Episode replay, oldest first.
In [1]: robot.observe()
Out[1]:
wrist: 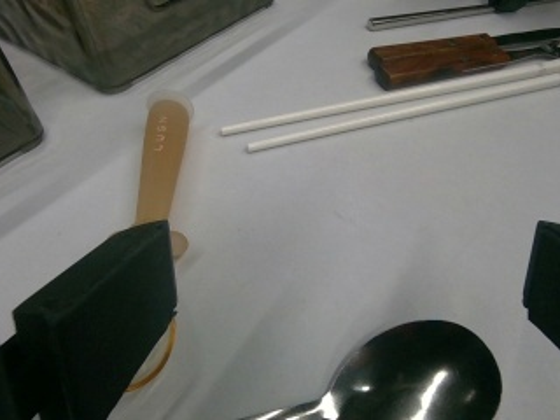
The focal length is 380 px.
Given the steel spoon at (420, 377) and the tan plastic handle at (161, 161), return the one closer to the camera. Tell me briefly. the steel spoon
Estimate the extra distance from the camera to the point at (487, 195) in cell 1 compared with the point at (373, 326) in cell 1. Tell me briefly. Just about 4.0 cm.
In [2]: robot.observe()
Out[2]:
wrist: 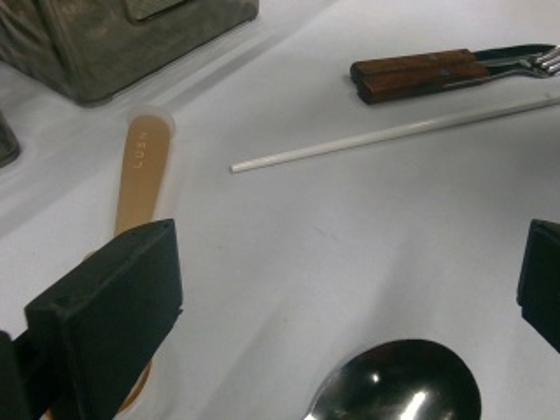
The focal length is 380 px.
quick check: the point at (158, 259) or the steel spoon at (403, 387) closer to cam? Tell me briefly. Looks like the point at (158, 259).
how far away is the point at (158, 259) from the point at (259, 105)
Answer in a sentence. I get 15.0 cm.
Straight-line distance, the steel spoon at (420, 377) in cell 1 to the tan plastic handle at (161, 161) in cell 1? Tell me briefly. Best guess: 12.3 cm.
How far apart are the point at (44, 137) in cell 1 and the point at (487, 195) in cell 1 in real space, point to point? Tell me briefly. Just about 20.9 cm.
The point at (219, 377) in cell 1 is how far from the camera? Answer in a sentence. It's roughly 12.3 cm from the lens.
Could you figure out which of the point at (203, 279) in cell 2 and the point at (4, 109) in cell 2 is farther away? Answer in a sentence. That's the point at (4, 109) in cell 2.
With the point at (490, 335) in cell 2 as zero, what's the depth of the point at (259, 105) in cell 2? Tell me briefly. Roughly 7.6 cm.
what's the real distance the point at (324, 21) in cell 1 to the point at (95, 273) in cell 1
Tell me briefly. Around 25.3 cm.
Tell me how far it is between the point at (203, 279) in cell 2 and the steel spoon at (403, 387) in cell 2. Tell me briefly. Estimated: 8.0 cm.
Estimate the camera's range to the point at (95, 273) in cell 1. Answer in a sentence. The camera is 6.8 cm from the point at (95, 273) in cell 1.
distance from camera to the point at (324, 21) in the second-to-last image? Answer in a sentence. It's 26.6 cm away.
